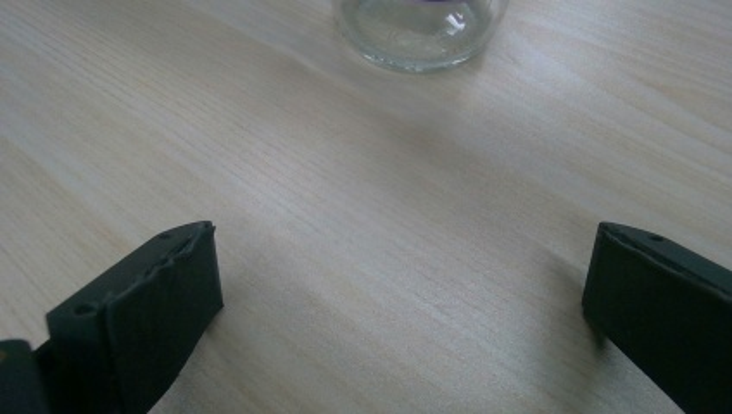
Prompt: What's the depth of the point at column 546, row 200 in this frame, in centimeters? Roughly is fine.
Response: Approx. 11 centimeters.

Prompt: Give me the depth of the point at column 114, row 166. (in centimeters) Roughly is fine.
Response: Approx. 12 centimeters.

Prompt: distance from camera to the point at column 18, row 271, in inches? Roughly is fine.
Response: Approx. 4 inches.

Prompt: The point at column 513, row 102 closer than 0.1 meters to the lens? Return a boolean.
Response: False

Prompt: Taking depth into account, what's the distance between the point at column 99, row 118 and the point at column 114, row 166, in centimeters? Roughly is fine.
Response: Approx. 2 centimeters.

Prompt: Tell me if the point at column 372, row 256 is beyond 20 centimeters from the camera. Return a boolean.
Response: False

